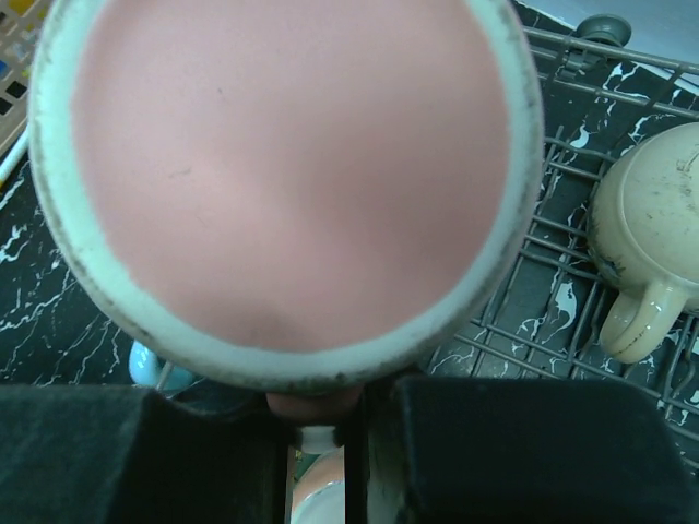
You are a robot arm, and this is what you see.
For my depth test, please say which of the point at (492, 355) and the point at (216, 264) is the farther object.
the point at (492, 355)
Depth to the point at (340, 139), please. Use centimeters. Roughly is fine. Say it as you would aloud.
seven centimetres
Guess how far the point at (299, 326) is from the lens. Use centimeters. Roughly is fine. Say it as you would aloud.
seven centimetres
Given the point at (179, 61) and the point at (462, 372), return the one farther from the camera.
the point at (462, 372)
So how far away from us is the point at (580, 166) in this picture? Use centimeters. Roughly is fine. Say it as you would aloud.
thirty-one centimetres
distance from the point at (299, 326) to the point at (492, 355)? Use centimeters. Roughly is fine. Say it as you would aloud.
twenty-six centimetres
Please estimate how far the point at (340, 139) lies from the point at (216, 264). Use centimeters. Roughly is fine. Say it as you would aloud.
three centimetres
